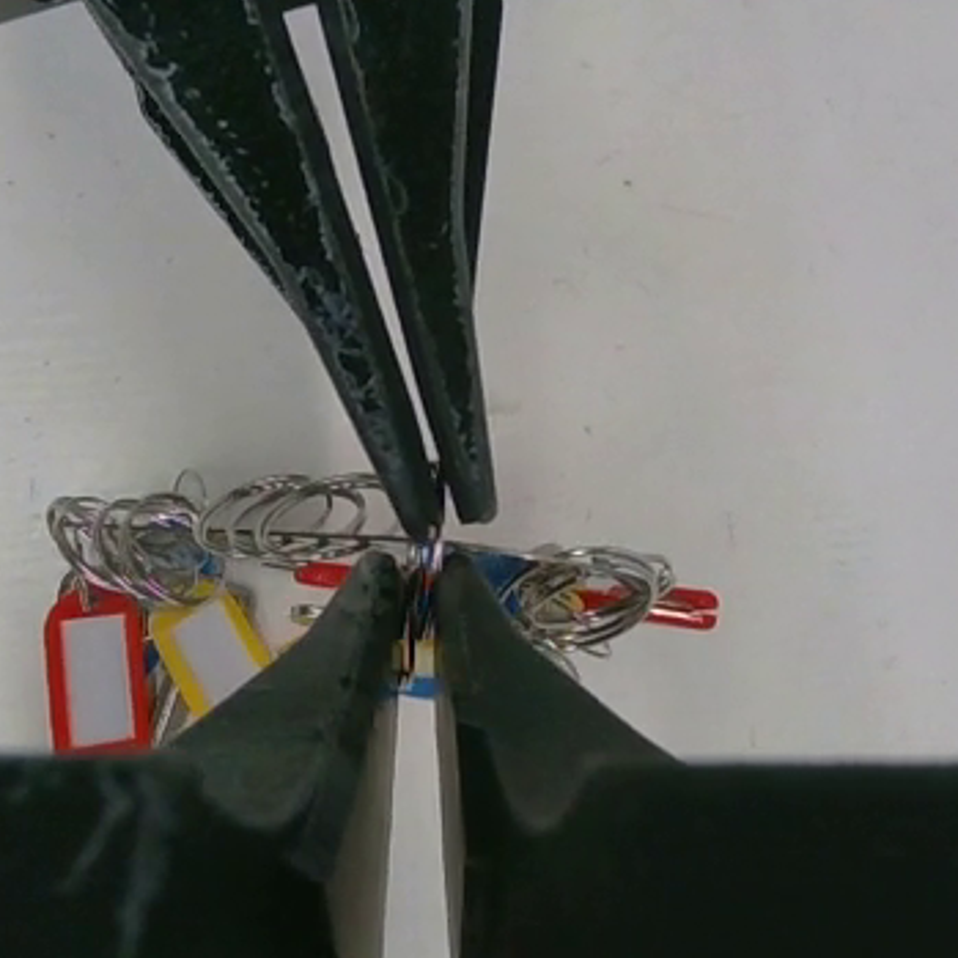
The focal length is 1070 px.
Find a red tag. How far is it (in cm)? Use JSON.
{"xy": [97, 676], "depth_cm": 25.6}
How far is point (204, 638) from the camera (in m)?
0.260
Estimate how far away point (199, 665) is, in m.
0.259
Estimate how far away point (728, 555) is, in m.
0.307
